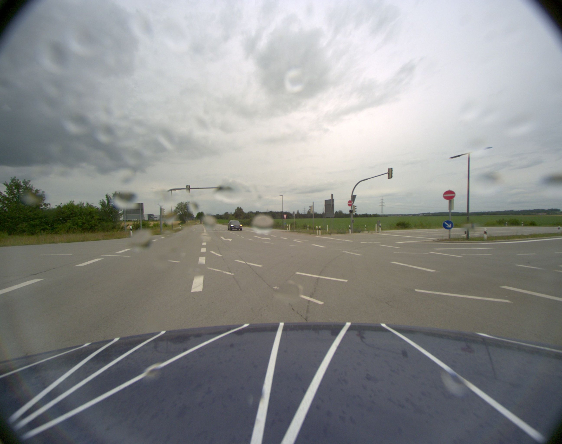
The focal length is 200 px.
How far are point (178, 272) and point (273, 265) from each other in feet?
10.6

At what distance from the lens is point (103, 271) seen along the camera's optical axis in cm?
659

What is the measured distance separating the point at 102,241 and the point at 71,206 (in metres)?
15.4

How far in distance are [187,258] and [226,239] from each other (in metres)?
8.97

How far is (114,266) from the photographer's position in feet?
24.0

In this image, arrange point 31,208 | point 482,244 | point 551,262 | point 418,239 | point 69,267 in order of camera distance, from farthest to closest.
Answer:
1. point 31,208
2. point 418,239
3. point 482,244
4. point 551,262
5. point 69,267

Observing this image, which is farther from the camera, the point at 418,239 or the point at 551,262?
the point at 418,239

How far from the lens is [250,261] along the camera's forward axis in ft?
26.3

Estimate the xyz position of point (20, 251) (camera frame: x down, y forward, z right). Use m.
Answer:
(1.54, 11.01, -14.59)

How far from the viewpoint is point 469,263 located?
25.5ft

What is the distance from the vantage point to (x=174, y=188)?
25.2m

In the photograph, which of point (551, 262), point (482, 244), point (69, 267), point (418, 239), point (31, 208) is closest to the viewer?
point (69, 267)

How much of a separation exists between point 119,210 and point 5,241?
16.7 m

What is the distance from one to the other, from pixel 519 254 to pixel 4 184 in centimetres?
4454

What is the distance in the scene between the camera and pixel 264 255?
9.63 metres

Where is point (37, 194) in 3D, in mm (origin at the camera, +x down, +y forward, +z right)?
(-3552, 23697, -29357)

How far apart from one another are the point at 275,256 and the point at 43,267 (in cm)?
851

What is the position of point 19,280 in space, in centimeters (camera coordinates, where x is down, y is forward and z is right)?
(158, 555, -738)

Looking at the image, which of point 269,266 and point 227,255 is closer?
point 269,266

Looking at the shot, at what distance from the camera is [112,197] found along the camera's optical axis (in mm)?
28502

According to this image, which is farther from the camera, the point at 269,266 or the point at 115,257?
the point at 115,257

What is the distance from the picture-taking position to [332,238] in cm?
1890

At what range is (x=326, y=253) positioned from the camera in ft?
32.7
